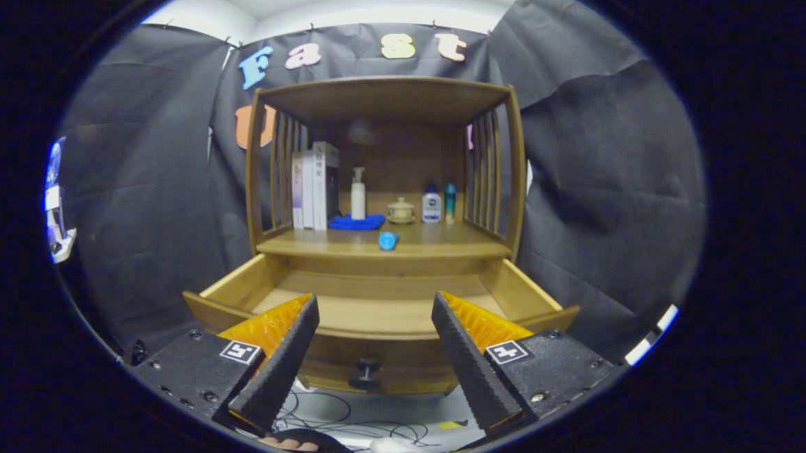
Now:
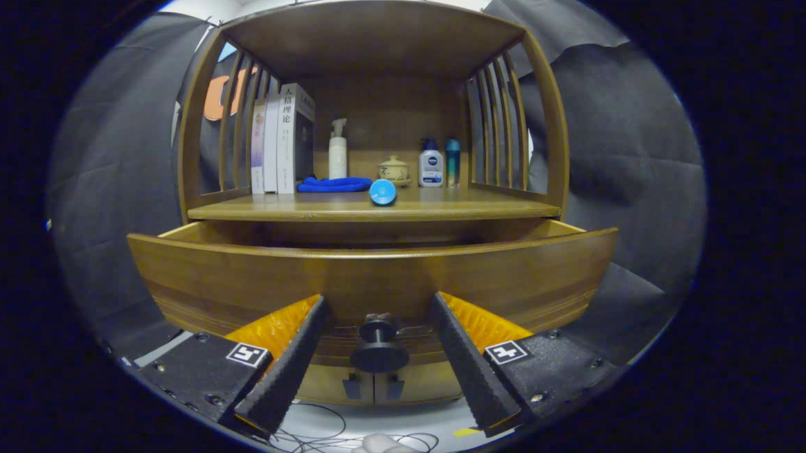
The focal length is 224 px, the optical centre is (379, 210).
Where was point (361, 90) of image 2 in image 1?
[377, 139]
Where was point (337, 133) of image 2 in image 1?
[357, 179]
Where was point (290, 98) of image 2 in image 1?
[321, 155]
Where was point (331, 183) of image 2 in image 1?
[353, 223]
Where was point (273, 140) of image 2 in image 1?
[309, 189]
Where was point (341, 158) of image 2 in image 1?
[360, 200]
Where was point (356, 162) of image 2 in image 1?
[373, 202]
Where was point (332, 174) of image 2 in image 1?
[353, 213]
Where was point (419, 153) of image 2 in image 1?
[422, 195]
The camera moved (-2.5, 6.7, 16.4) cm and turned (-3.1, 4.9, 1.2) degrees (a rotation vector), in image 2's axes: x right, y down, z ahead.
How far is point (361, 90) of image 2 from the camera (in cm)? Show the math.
Same point in image 1: (377, 139)
Lens distortion: too large to triangulate
Estimated depth ~ 51.2 cm
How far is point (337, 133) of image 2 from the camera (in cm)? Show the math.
Same point in image 1: (357, 179)
Lens distortion: too large to triangulate
Estimated depth ~ 51.1 cm
